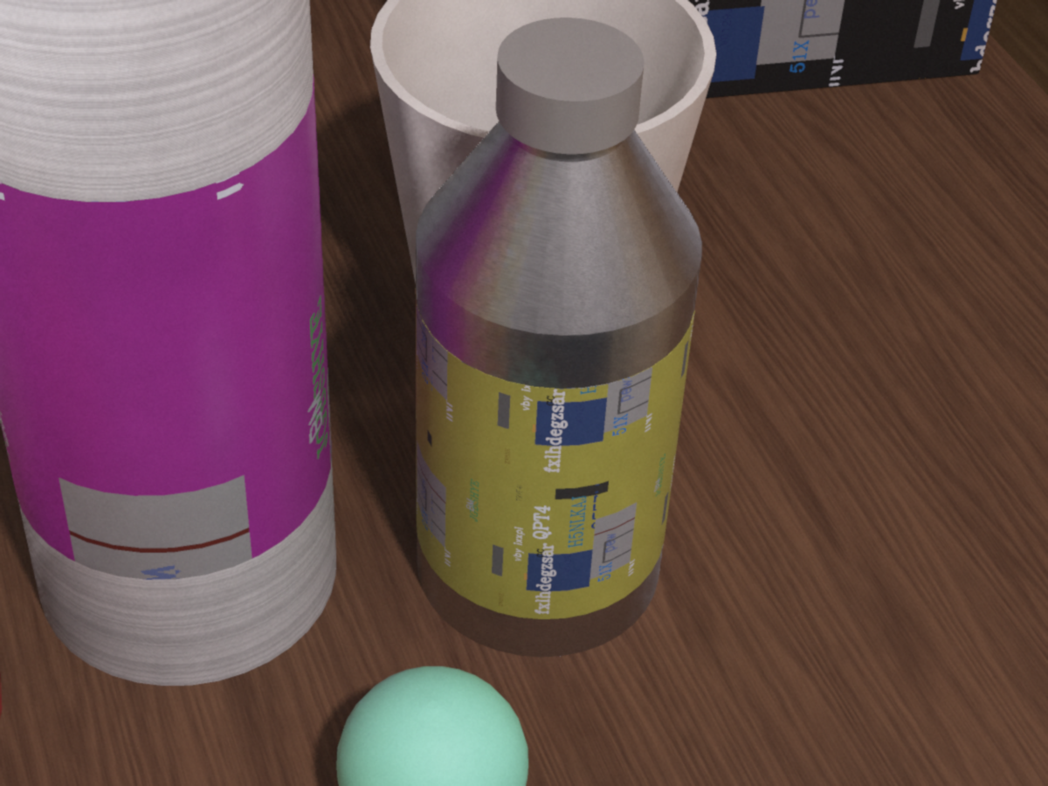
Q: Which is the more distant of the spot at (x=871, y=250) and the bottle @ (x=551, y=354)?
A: spot at (x=871, y=250)
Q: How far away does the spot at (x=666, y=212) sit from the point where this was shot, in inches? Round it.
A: 16
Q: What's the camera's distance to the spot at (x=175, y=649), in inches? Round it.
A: 18
